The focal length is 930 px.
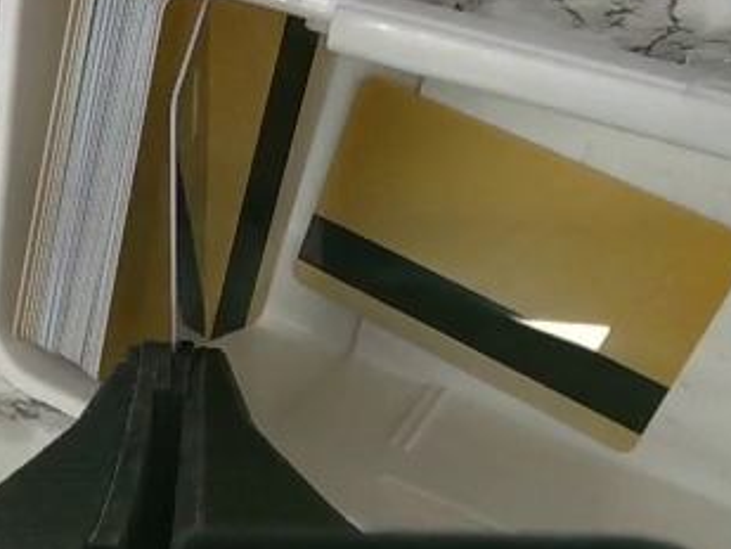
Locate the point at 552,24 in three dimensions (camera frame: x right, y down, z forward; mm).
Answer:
(37, -51, 195)

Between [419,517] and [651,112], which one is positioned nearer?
[651,112]

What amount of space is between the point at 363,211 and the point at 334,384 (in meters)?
0.041

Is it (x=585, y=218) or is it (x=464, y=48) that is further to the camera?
(x=585, y=218)

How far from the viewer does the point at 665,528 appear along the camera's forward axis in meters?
0.202

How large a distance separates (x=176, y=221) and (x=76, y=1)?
0.047 metres

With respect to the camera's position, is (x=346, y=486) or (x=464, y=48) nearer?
(x=464, y=48)

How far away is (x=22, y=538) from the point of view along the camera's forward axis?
0.231ft

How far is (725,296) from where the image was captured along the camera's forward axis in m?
0.196

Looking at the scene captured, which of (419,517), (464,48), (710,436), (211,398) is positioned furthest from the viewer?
(710,436)

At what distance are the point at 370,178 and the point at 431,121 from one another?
19 mm

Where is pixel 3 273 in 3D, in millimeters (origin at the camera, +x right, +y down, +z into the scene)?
(-78, 0, 191)

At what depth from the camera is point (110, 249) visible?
0.182m

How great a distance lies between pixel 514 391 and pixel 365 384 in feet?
0.110

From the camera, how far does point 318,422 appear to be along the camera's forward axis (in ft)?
0.667

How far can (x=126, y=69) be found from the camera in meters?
0.169

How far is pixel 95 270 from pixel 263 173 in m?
0.044

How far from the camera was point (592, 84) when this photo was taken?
0.135 metres

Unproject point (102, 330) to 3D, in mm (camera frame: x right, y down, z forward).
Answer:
(-55, 12, 189)

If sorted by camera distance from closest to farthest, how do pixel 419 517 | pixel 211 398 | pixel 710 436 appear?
pixel 211 398 < pixel 419 517 < pixel 710 436

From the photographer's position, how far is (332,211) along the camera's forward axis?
21.9 centimetres

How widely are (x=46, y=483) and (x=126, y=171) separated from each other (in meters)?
0.099

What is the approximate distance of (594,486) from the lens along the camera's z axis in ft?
0.681
